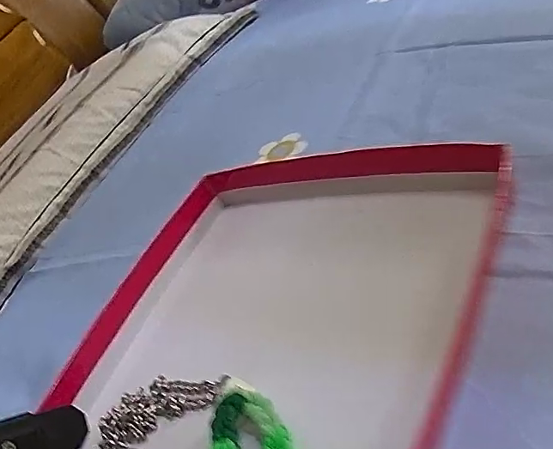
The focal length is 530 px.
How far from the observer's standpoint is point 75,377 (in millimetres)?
280

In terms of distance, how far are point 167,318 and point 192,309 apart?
19 millimetres

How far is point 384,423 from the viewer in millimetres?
190

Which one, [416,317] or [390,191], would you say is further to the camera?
[390,191]

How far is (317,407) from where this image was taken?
21.1 cm

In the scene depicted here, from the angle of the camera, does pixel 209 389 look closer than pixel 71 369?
Yes

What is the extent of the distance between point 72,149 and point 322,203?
0.393 m

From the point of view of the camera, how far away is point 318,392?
8.53 inches

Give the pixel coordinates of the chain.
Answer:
(159, 406)

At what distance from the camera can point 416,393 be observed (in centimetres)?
19.4

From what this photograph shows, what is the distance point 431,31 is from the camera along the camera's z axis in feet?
1.482

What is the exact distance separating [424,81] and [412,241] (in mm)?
177

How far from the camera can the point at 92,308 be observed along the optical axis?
37.7cm

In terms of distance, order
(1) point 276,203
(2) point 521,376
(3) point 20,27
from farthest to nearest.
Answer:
(3) point 20,27 → (1) point 276,203 → (2) point 521,376

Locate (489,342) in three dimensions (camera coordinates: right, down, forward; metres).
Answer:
(0.086, 0.044, 0.197)

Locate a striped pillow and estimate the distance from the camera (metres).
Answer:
(13, 226), 0.534 metres

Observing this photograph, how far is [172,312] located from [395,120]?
0.649 feet

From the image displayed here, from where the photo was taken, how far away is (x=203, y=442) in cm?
22.4

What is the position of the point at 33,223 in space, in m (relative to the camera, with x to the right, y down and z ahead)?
(-0.264, -0.015, 0.543)
